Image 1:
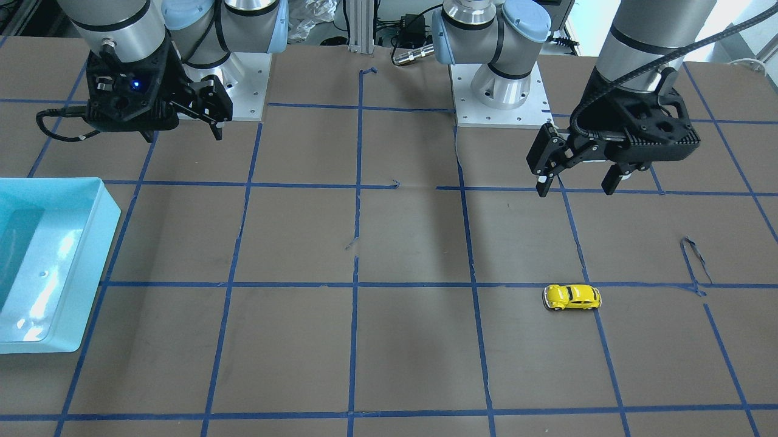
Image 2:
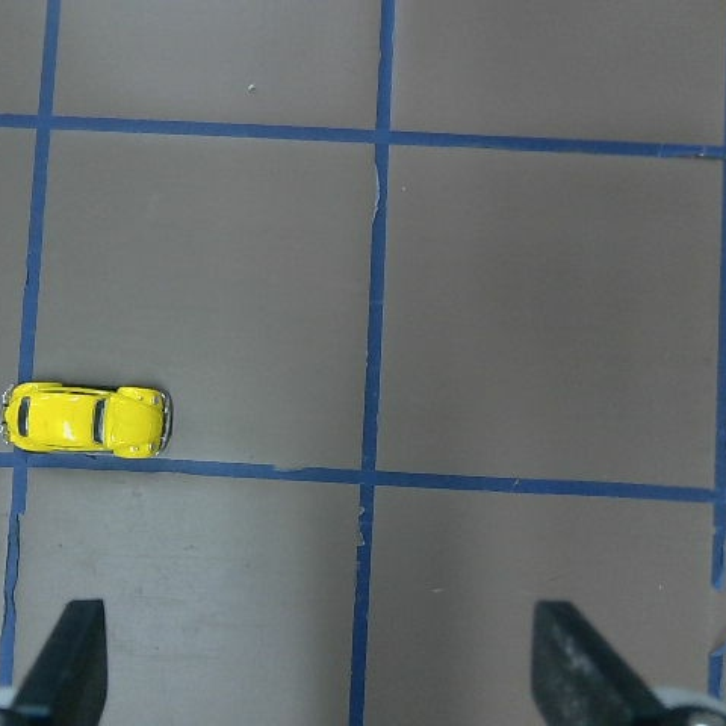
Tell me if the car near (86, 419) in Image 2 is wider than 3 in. No.
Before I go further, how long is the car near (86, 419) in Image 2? 4.3 in.
